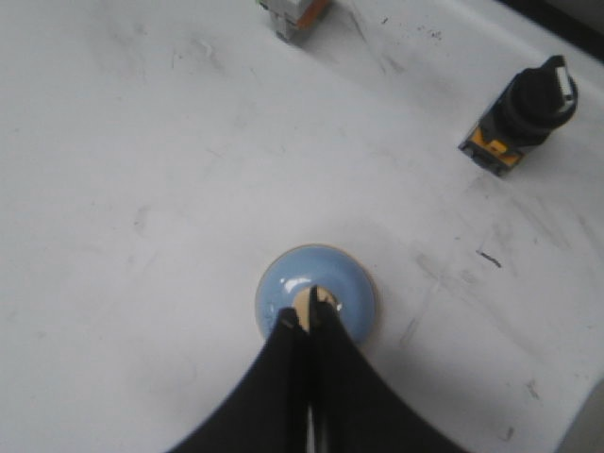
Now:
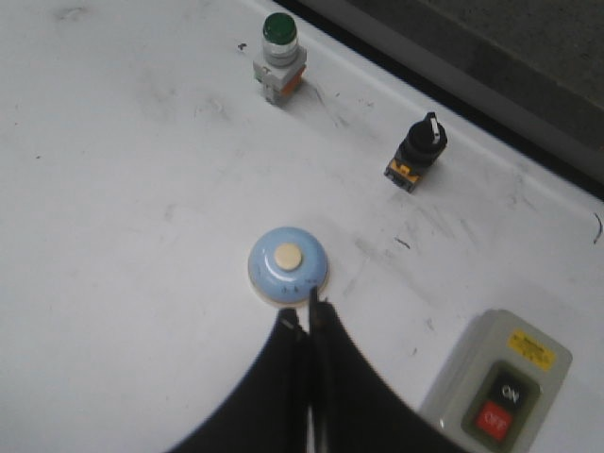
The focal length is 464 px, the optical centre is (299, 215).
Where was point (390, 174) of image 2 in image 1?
[469, 148]
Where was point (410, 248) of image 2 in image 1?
[500, 267]
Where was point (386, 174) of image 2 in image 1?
[462, 147]
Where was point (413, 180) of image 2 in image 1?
[510, 162]
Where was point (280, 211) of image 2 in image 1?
[302, 213]
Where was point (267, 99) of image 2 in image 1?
[279, 34]
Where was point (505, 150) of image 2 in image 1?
out of view
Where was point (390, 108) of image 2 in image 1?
[468, 39]
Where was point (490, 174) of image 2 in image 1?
out of view
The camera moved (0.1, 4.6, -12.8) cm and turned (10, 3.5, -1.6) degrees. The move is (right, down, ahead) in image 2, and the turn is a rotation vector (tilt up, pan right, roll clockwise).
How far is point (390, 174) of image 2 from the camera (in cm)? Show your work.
In image 1: (469, 148)
Lens distortion: small
Corrected for the turn = (469, 148) rotated by (-10, -3.5, 1.6) degrees = (437, 234)
Shift in y = 234 - 174 = 60 px
Pixels from centre = 234 - 215 = 19 px
Depth = (focal length * move down - pixels from centre * move ahead) / shift = (464 * 4.6 - 19 * (-12.8)) / 60 = (2134.4 - (-243.2)) / 60 = 2377.6 / 60 = 39.6 cm
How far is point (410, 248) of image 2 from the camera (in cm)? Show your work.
In image 1: (500, 267)
Lens distortion: small
Corrected for the turn = (500, 267) rotated by (-10, -3.5, 1.6) degrees = (471, 355)
Shift in y = 355 - 248 = 107 px
Pixels from centre = 355 - 215 = 140 px
Depth = (focal length * move down - pixels from centre * move ahead) / shift = (464 * 4.6 - 140 * (-12.8)) / 107 = (2134.4 - (-1792)) / 107 = 3926.4 / 107 = 36.7 cm
